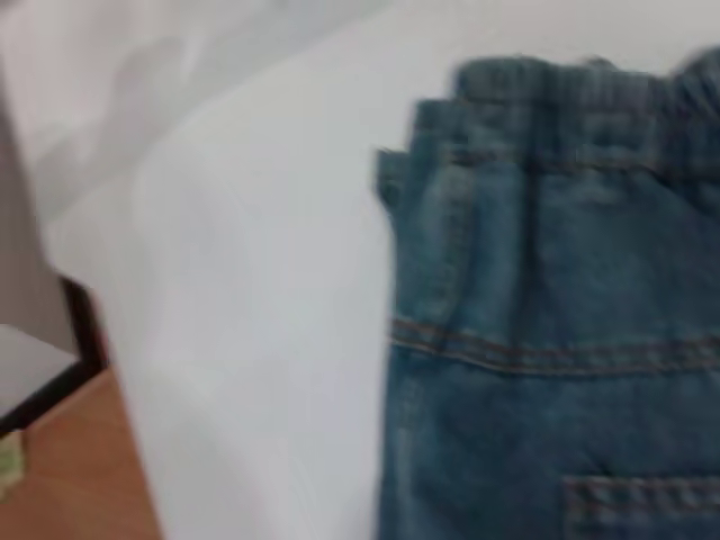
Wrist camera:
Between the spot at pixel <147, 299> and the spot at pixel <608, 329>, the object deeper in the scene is the spot at pixel <147, 299>.
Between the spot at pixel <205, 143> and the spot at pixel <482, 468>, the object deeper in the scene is the spot at pixel <205, 143>.
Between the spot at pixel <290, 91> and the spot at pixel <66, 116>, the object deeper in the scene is the spot at pixel <66, 116>.
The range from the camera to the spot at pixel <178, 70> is 45.4 cm.
